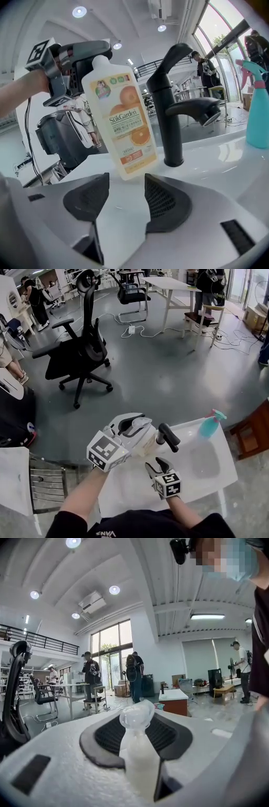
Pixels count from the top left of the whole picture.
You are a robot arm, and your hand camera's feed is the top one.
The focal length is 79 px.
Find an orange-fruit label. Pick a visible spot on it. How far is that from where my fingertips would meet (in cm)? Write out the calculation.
Where the fingertips would meet: at (121, 173), depth ≈ 10.7 cm
Orange-fruit label: at (121, 118), depth ≈ 13.5 cm
Forward = object depth − fingertip depth = 13.5 − 10.7 = 2.8 cm
Right of the fingertips ≈ -0.2 cm
Down from the fingertips ≈ -8.4 cm
Total distance = √(forward² + right² + down²) = √(2.8² + (-0.2)² + (-8.4)²) = 8.9 cm
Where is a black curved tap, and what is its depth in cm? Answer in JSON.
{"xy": [173, 105], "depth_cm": 10.1}
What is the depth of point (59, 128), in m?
0.979
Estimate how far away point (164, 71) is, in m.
0.099
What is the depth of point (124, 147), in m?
0.146
